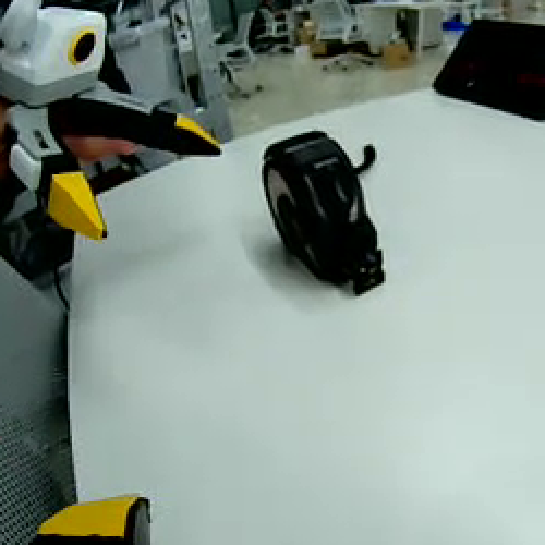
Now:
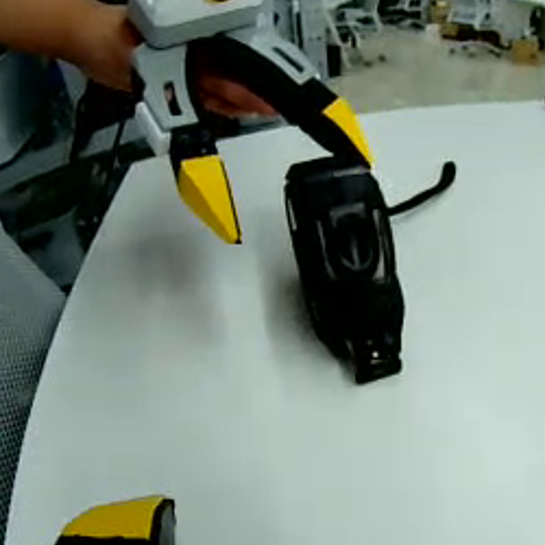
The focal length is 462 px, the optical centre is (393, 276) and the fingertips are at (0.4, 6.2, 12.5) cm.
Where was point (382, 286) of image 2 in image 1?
[357, 221]
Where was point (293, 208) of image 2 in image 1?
[278, 175]
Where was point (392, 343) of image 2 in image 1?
[375, 260]
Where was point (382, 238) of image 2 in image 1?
[354, 182]
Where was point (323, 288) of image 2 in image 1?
[315, 230]
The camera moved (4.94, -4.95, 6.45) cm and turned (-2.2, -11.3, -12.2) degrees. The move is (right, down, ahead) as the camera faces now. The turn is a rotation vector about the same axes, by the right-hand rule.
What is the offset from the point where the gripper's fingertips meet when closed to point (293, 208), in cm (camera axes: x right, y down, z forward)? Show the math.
In image 1: (278, 175)
Lens distortion: small
Corrected for the turn = (278, 175) rotated by (2.2, 11.3, 12.2) degrees = (395, 147)
Disparity in x = 395 - 293 = 102 px
Pixels from centre = 395 - 393 = 2 px
Depth = (focal length * move right - pixels from centre * move ahead) / disparity = (462 * 4.94 - 2 * 6.45) / 102 = (2282.28 - 12.9) / 102 = 2269.38 / 102 = 22.2 cm
Right of the camera ≈ -5.0 cm
Down from the camera ≈ -3.4 cm
Offset = (right, down, depth) - fingertips = (-5.0, -3.4, 22.2) - (0.4, 6.2, 12.5) = (-5.4, -9.6, 9.7) cm
Would the fingertips close on that exact spot? no
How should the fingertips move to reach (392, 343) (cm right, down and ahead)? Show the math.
In image 1: (375, 260)
Lens distortion: small
Corrected for the turn = (375, 260) rotated by (2.2, 11.3, 12.2) degrees = (472, 248)
Disparity in y = 248 - 343 = -95 px
Pixels from centre = 248 - 276 = -28 px
Depth = (focal length * move down - pixels from centre * move ahead) / disparity = (462 * (-4.95) - (-28) * 6.45) / (-95) = (-2286.9 - (-180.6)) / (-95) = -2106.3 / (-95) = 22.2 cm
Right of the camera = (x - centre x) * depth / focal length = (392 - 393) * 22.2 / 462 = 0.0 cm
Down from the camera = (y - centre y) * depth / focal length = (343 - 276) * 22.2 / 462 = 3.2 cm
Offset = (right, down, depth) - fingertips = (0.0, 3.2, 22.2) - (0.4, 6.2, 12.5) = (-0.4, -3.0, 9.7) cm
Would the fingertips close on that exact spot? no
